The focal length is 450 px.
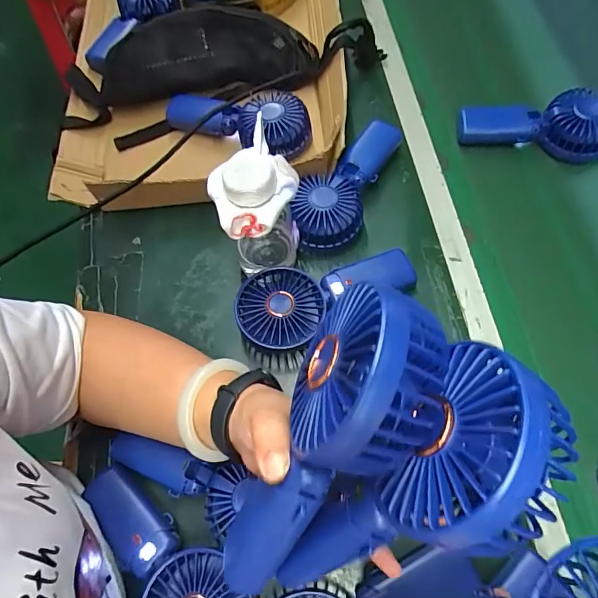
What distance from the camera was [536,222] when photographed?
51.4cm

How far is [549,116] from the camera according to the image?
1.757 ft

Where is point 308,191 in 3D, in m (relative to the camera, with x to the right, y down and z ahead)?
(0.009, -0.113, 0.473)

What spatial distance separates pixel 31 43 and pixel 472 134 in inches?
55.22

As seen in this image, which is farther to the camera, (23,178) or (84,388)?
(23,178)

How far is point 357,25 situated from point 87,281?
0.449 metres

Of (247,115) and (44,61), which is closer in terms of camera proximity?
(247,115)

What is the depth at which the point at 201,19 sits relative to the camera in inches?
21.16

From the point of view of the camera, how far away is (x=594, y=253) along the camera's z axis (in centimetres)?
51.4

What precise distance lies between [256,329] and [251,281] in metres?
0.050

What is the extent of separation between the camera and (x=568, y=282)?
19.74 inches

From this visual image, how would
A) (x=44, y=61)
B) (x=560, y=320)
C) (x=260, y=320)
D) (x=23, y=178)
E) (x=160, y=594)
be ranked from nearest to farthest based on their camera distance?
(x=160, y=594), (x=260, y=320), (x=560, y=320), (x=44, y=61), (x=23, y=178)

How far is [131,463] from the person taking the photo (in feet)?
1.286

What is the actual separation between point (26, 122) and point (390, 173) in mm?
1450

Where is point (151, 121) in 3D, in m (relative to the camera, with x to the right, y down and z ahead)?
(-0.189, -0.228, 0.576)

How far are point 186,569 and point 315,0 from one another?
2.260 feet

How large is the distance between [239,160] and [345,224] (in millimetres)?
141

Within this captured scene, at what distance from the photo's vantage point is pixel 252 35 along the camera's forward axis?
0.557 meters

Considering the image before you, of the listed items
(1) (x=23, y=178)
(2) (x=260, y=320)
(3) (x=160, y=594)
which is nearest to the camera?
(3) (x=160, y=594)

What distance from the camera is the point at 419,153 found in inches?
21.62

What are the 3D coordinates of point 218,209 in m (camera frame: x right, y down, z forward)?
(-0.068, -0.075, 0.377)

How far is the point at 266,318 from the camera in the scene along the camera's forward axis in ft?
1.407

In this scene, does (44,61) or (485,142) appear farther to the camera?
(44,61)
